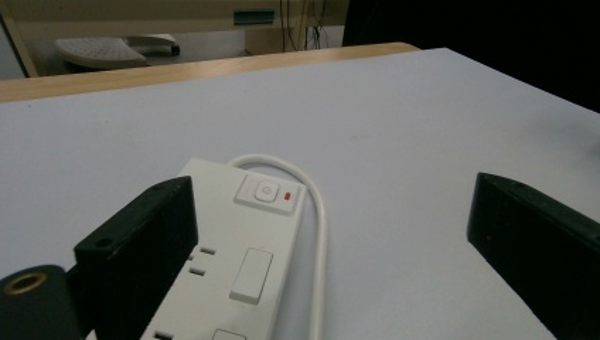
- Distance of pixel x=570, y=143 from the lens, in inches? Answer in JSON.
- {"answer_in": 14.7}
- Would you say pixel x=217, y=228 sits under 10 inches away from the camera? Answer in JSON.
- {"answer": true}
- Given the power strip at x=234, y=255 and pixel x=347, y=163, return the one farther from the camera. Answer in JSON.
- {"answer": "pixel x=347, y=163"}
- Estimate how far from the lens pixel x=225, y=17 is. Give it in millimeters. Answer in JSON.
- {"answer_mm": 1423}
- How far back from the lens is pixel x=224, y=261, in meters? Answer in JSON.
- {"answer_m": 0.157}
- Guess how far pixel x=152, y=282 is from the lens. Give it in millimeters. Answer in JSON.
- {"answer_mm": 72}
